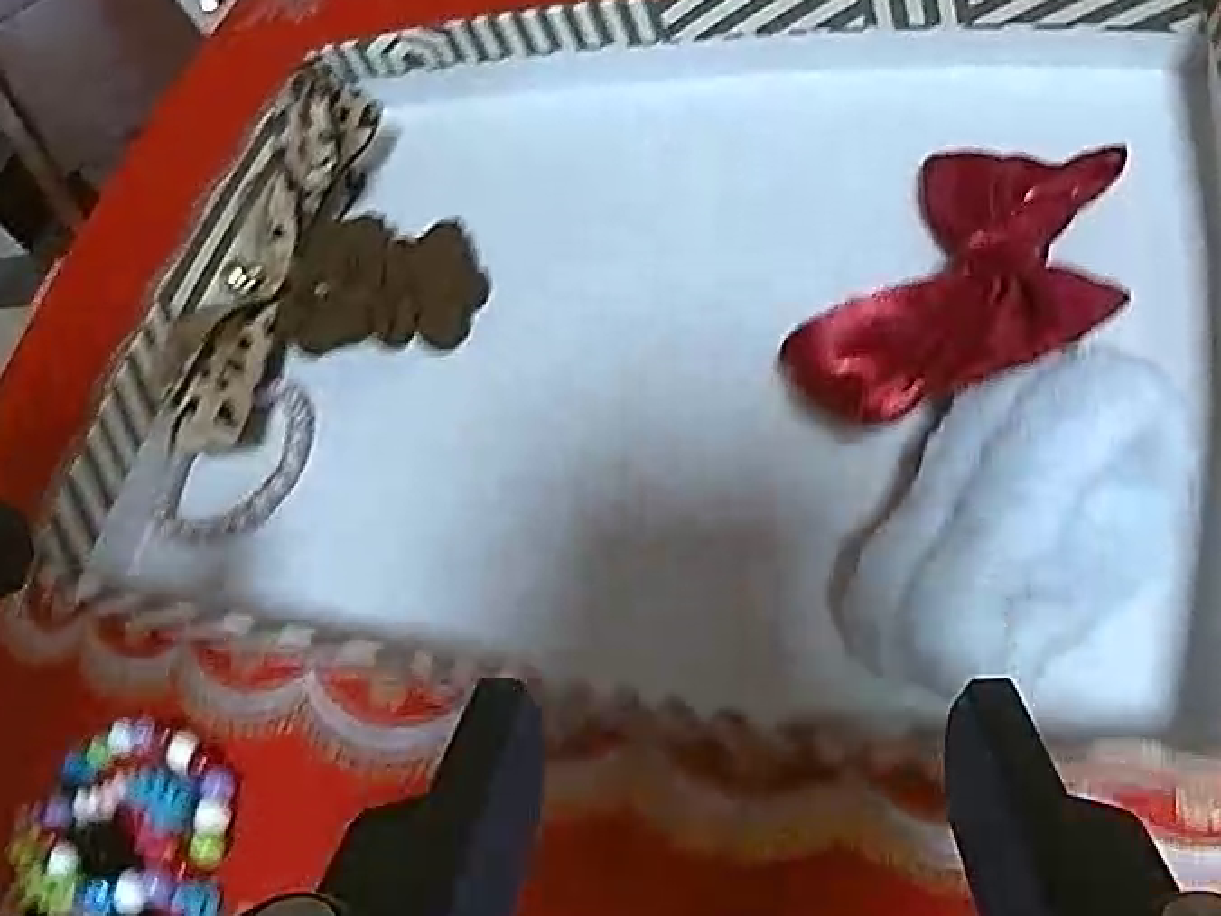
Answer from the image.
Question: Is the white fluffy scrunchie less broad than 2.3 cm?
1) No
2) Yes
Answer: 1

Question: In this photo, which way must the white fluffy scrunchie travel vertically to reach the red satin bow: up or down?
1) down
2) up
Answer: 2

